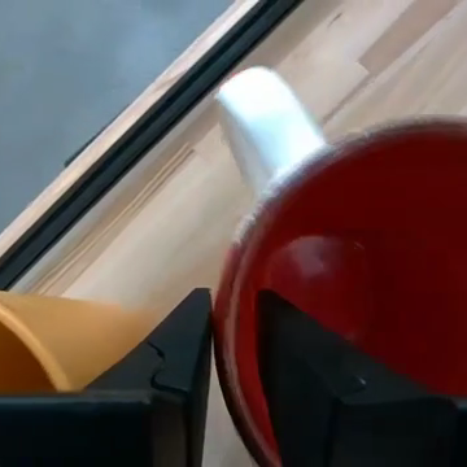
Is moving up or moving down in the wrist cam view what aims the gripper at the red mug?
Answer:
up
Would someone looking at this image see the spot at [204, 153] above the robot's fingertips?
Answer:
yes
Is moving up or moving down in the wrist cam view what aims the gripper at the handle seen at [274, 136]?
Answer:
up
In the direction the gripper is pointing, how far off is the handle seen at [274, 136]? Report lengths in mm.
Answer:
around 48 millimeters
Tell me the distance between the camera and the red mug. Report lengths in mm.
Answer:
around 139 millimeters
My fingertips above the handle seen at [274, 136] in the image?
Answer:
no
